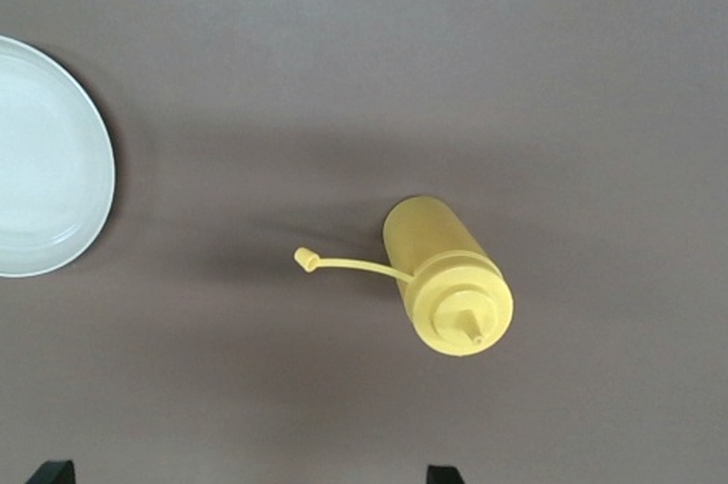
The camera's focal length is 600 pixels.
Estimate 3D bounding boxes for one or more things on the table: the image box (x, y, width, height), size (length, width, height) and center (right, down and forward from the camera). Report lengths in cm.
yellow squeeze bottle: [295, 196, 219, 160]; [12.5, 5.8, 19.2]; [2.0, 2.5, 43.4] cm

